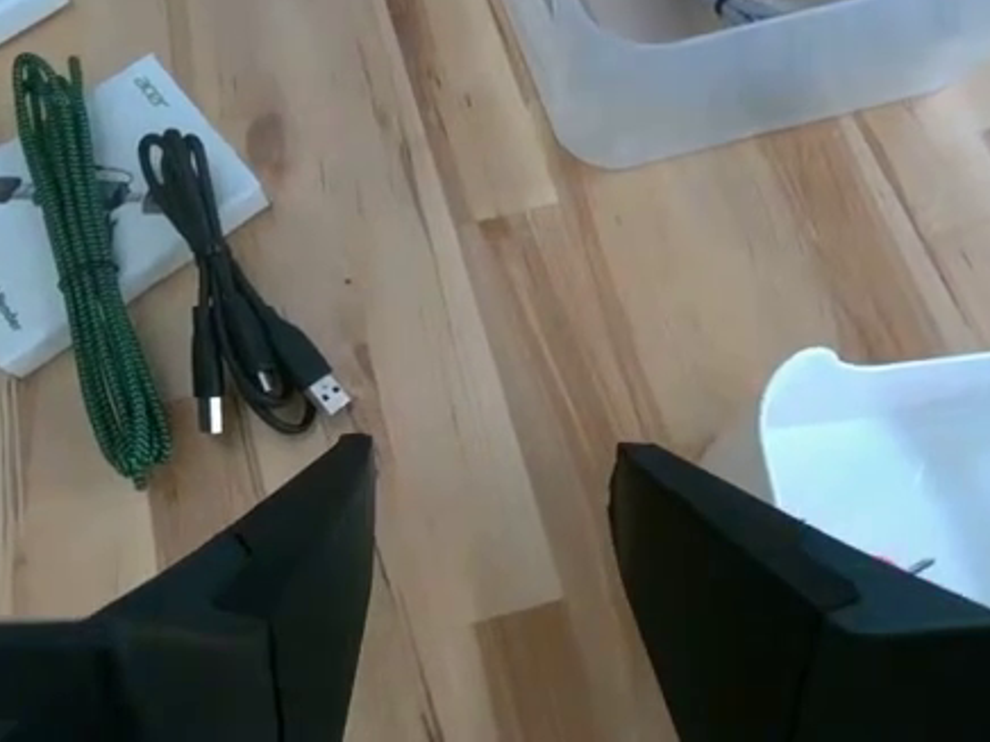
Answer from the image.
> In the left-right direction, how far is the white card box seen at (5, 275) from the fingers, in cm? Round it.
17 cm to the left
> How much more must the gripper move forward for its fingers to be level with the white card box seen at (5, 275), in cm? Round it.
16 cm
